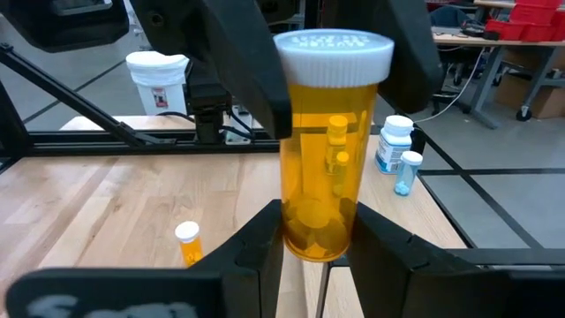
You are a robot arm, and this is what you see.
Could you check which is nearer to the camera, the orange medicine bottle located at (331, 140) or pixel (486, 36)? the orange medicine bottle located at (331, 140)
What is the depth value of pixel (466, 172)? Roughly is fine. ~202 cm
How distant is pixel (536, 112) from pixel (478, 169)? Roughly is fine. ~146 cm
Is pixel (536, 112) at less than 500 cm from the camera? yes
